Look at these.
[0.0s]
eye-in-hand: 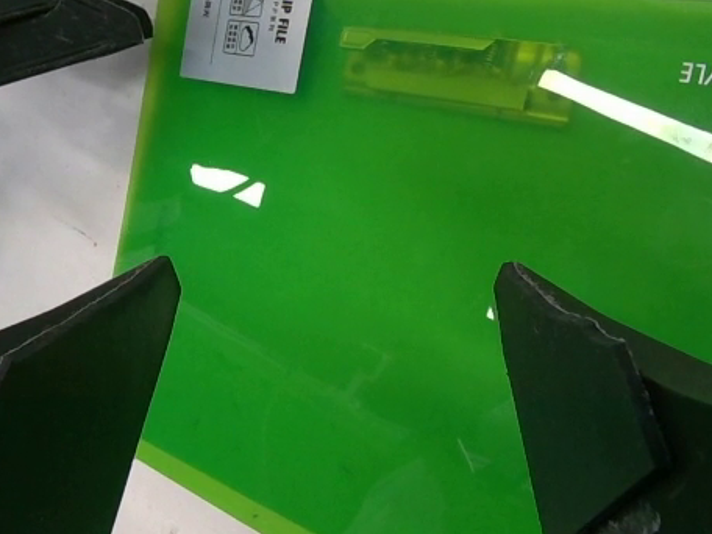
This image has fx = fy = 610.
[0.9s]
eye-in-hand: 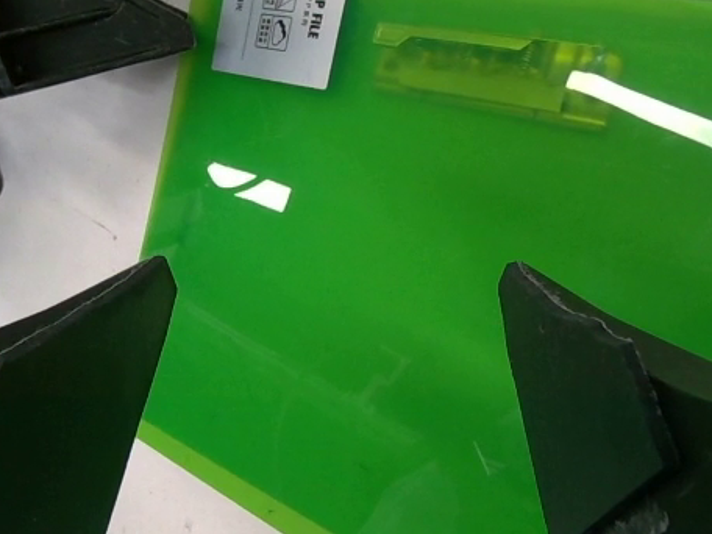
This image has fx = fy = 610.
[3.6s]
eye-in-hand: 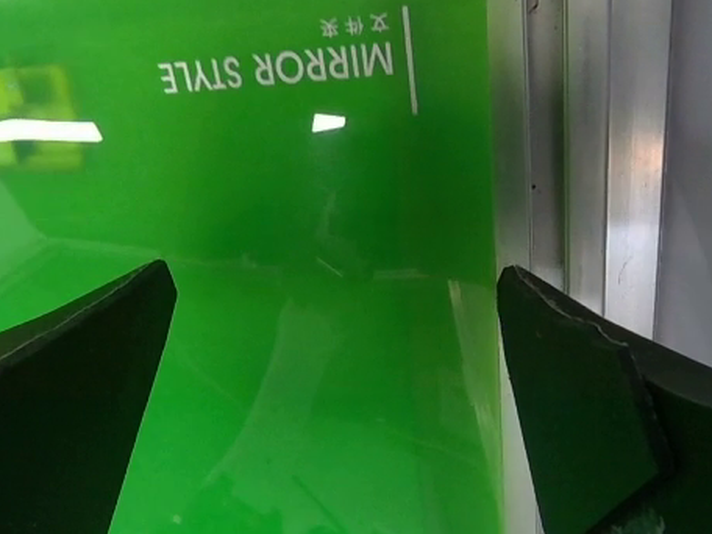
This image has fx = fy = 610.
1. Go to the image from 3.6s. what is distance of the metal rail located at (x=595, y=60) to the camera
132 mm
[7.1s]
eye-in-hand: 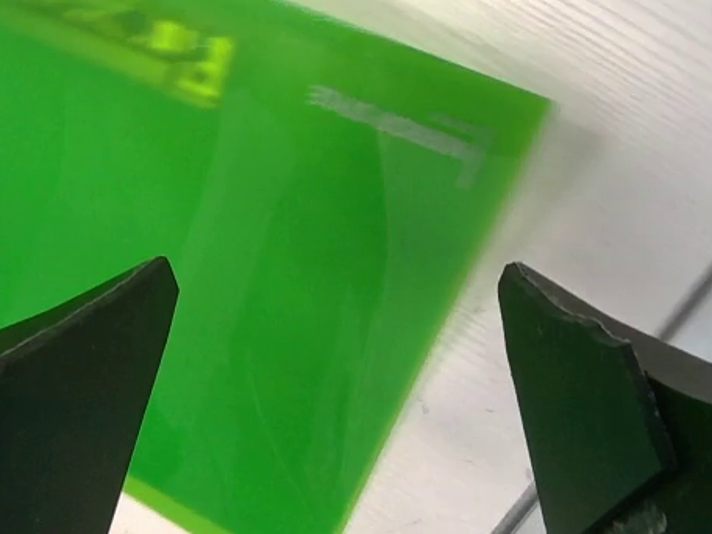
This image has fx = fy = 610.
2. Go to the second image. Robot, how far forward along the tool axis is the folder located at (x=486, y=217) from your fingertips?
68 mm
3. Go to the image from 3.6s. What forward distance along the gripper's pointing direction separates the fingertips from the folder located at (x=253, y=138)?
18 mm
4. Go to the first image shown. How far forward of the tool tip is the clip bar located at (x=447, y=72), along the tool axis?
121 mm
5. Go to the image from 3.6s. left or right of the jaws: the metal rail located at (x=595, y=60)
right
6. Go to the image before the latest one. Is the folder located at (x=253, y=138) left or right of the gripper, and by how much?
18 mm to the left
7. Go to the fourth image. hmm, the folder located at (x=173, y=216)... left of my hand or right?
left
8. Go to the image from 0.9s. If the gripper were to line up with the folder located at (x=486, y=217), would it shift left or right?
right
